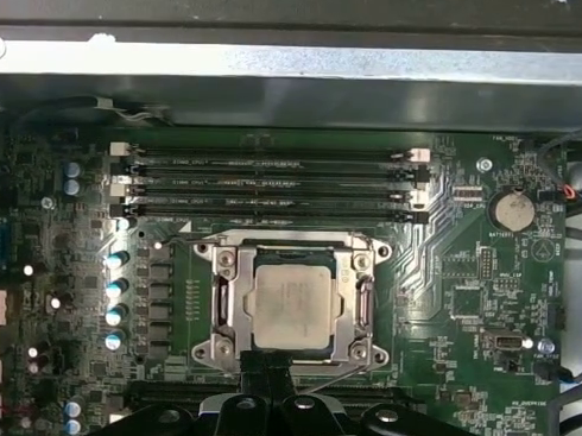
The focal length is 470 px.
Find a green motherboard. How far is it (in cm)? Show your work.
Position in the image: (124, 238)
Edge pixels: (8, 294), (561, 294)
Apparent size = 561 - 8 = 553 px
True size ≈ 28.2 cm
Depth = focal length × true size / apparent size = 470 × 28.2 / 553 = 24.0 cm
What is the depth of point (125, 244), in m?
0.247
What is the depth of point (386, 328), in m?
0.246
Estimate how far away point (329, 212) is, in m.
0.244
